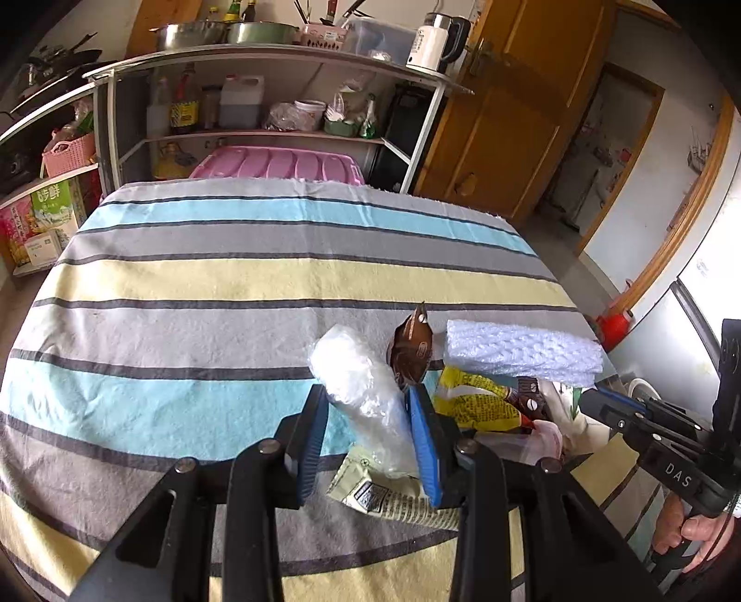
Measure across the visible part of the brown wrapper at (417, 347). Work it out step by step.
Real span ≈ 2.3 cm
Edges: (393, 339), (432, 352)
Span in pixels = √((432 - 393)² + (352 - 339)²) = 41 px
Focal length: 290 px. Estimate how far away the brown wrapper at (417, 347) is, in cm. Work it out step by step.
Distance from the camera = focal length · real span / span in pixels = 290 · 2.3 / 41 = 16.3 cm
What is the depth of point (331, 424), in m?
0.139
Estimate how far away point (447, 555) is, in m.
0.102
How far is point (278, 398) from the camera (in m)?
0.140
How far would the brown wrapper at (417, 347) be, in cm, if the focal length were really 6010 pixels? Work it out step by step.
Distance from the camera = focal length · real span / span in pixels = 6010 · 2.3 / 41 = 337.1 cm
